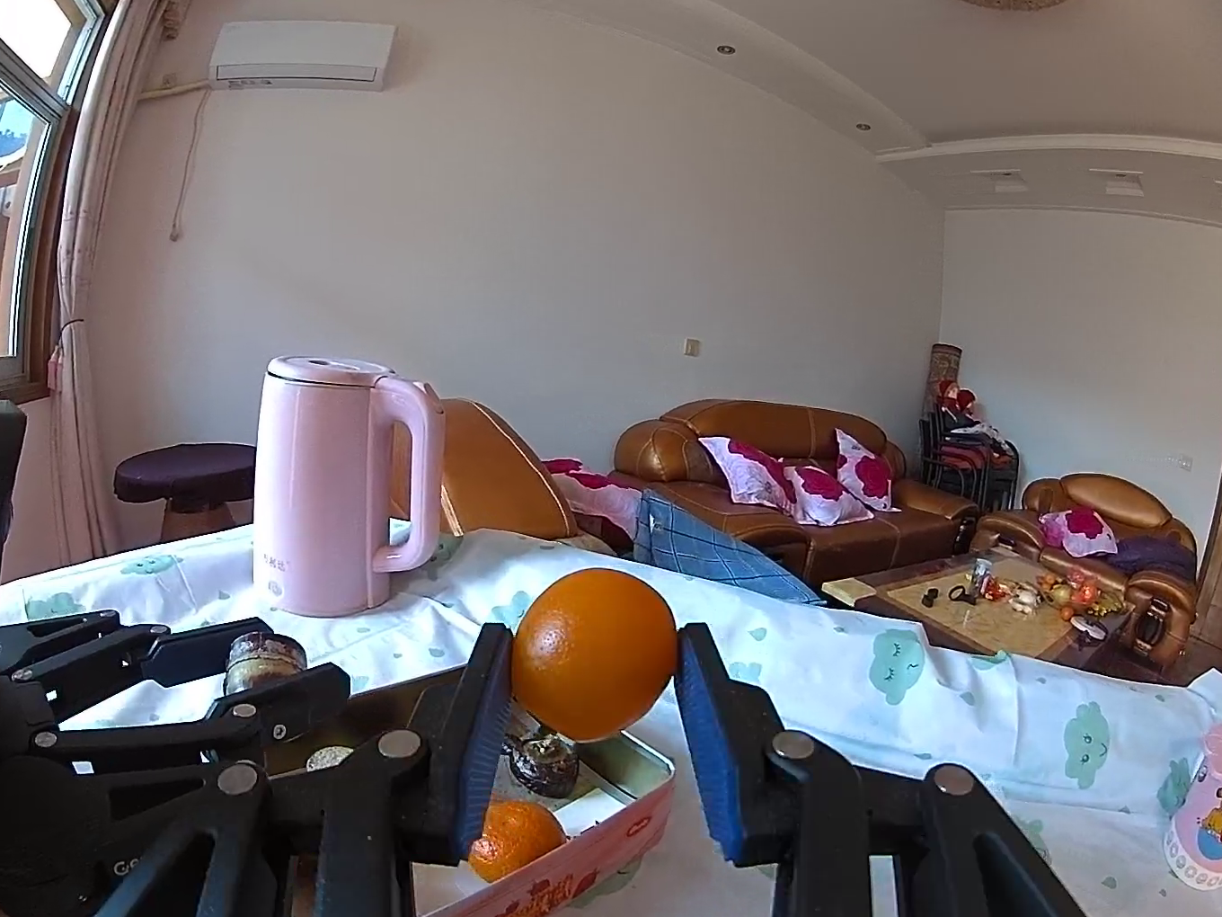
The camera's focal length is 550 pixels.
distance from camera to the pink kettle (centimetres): 43.1
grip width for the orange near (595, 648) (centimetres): 3.3
